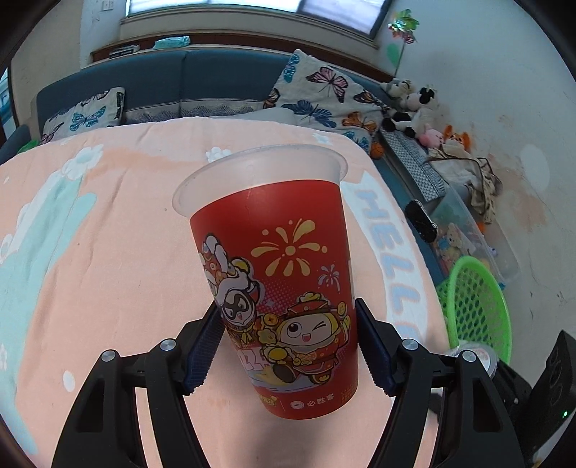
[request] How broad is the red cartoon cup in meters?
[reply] 0.058 meters.
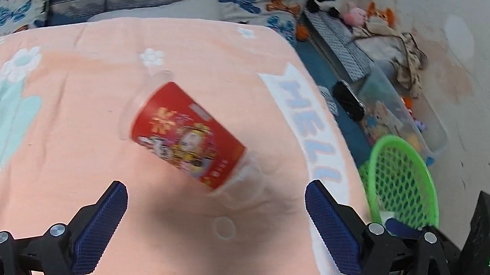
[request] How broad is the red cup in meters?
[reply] 0.063 meters.
